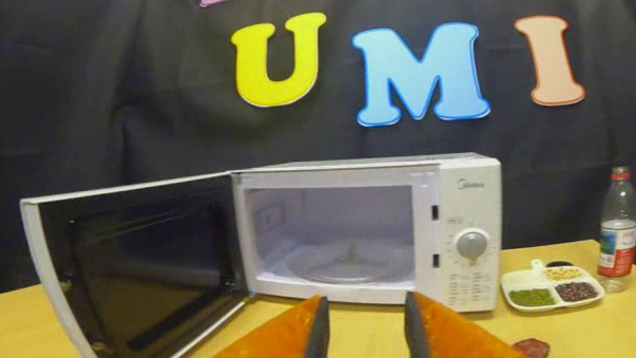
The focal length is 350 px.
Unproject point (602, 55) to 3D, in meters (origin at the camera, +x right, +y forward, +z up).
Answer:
(0.765, 0.647, 0.385)

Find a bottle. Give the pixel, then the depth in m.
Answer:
[617, 230], 0.353 m

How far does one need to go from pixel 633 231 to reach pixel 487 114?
1.754 feet

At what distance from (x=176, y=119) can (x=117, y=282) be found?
2.930 feet

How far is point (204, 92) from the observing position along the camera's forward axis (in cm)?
106.3

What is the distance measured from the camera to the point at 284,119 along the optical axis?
0.98 metres

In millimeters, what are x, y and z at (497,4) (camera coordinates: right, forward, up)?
(494, 768, 571)

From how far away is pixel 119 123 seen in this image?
1.10 metres

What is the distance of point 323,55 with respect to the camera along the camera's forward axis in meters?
0.94

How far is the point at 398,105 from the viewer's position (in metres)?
0.87

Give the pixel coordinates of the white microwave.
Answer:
(368,228)

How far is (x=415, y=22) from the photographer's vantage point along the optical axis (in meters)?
0.85

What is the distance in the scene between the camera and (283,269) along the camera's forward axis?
1.947 feet

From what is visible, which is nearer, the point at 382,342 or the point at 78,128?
the point at 382,342

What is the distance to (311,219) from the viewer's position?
73.2 centimetres

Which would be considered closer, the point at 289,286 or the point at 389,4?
the point at 289,286

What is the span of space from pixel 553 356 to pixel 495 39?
2.852 feet

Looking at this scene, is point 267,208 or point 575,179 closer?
point 267,208

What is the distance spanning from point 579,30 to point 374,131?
70.0 centimetres
